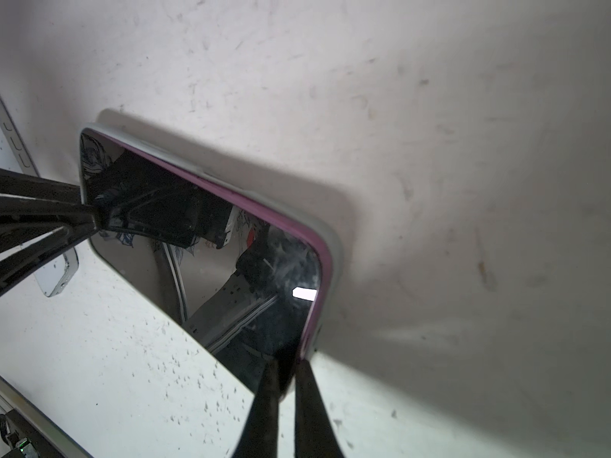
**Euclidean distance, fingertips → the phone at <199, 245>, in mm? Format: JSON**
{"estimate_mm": 60}

